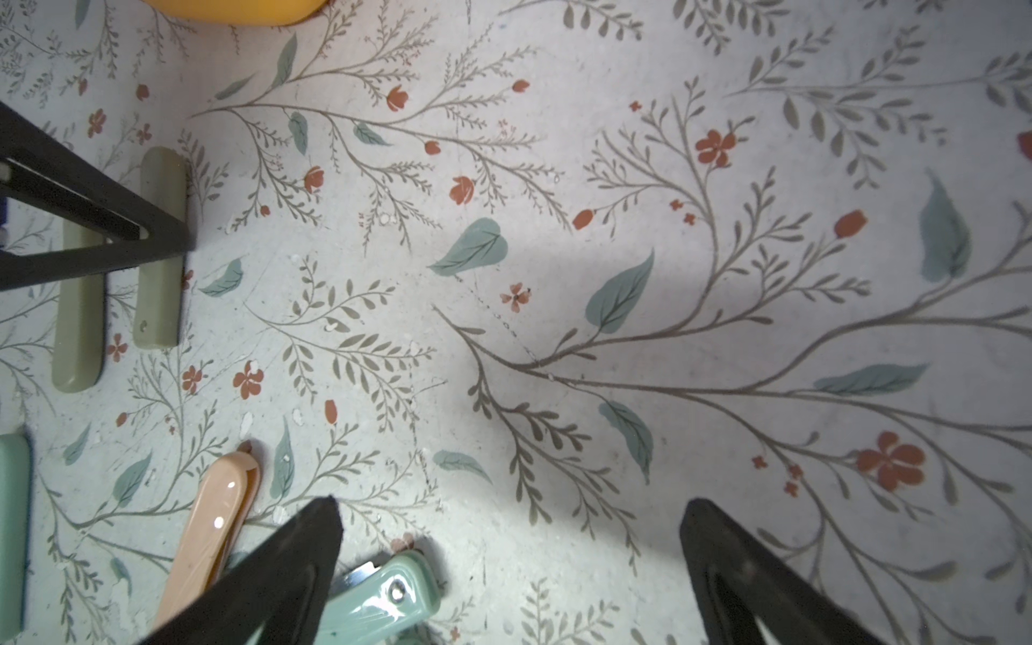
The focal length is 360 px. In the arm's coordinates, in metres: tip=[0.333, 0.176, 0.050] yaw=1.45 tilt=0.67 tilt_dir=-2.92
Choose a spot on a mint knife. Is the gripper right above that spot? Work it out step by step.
Mint knife: pixel (385, 591)
Going straight down, the gripper lands at: (540, 482)
Error right in the image: about -0.056 m
Error up in the image: about -0.038 m
Image right, in the arm's axes = (cos(yaw), sin(yaw)) = (cos(1.45), sin(1.45)) = (0.121, 0.993)
Image up, in the arm's axes = (-sin(yaw), cos(yaw)) = (-0.993, 0.121)
Move = error right * image right + error up * image up = -0.056 * (0.121, 0.993) + (-0.038) * (-0.993, 0.121) = (0.031, -0.060) m
Target = tip + move = (0.333, 0.176) + (0.031, -0.060) = (0.364, 0.116) m
Length of the move = sqrt(0.031^2 + (-0.060)^2) = 0.068 m
Lined up (within 0.02 m)? 0.068 >= 0.02, so no
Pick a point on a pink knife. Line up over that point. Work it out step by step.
Pink knife: pixel (211, 519)
Going straight down, the gripper lands at: (540, 482)
Error right in the image: about -0.142 m
Error up in the image: about -0.022 m
Image right, in the arm's axes = (cos(yaw), sin(yaw)) = (cos(1.45), sin(1.45)) = (0.121, 0.993)
Image up, in the arm's axes = (-sin(yaw), cos(yaw)) = (-0.993, 0.121)
Move = error right * image right + error up * image up = -0.142 * (0.121, 0.993) + (-0.022) * (-0.993, 0.121) = (0.005, -0.144) m
Target = tip + move = (0.333, 0.176) + (0.005, -0.144) = (0.338, 0.032) m
Length of the move = sqrt(0.005^2 + (-0.144)^2) = 0.144 m
Already lined up (within 0.02 m)? 0.144 >= 0.02, so no
